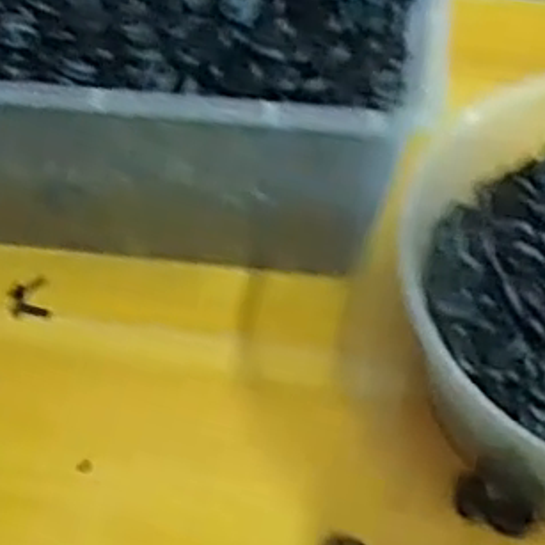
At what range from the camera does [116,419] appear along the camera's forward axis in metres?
0.530

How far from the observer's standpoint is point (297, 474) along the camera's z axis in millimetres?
511

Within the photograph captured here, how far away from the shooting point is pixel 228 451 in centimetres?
52.1

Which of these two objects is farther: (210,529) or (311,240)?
(311,240)

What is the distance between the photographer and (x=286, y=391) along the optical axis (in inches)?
21.19

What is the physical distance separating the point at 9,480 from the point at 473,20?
0.403 meters

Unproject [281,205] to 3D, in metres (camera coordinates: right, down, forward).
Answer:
(0.004, -0.035, 0.558)

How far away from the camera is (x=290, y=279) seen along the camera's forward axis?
57.6 cm

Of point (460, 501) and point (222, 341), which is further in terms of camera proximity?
point (222, 341)

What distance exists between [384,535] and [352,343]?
0.346 ft

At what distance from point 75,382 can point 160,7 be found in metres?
0.203

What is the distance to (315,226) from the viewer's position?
1.852 feet

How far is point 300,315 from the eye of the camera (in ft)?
1.847

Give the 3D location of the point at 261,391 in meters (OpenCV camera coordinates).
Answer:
(-0.006, 0.061, 0.539)

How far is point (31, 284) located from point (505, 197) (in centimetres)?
25.6

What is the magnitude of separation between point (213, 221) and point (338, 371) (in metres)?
0.108

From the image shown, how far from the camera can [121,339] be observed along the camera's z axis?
559 mm

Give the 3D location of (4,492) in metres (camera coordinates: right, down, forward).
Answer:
(-0.130, 0.107, 0.504)

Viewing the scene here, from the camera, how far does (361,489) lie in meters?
0.503

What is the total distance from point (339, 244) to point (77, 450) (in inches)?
6.94
